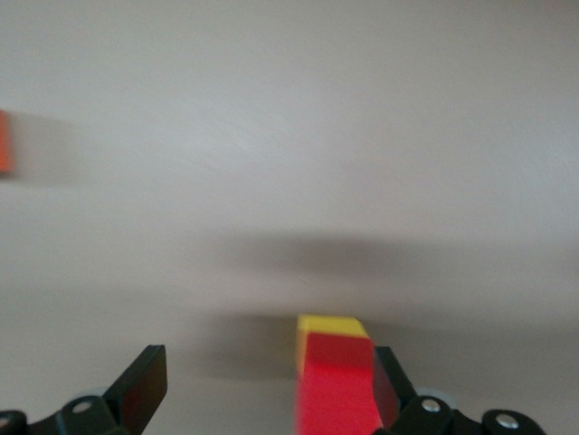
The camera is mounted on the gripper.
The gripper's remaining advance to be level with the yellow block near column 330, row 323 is 12 centimetres.
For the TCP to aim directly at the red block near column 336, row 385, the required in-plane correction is 4 centimetres to the right and 4 centimetres down.
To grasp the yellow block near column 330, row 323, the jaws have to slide right.
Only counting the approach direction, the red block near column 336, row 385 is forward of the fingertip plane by 4 centimetres.
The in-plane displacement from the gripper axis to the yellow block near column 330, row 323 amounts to 4 centimetres to the right and 3 centimetres down.
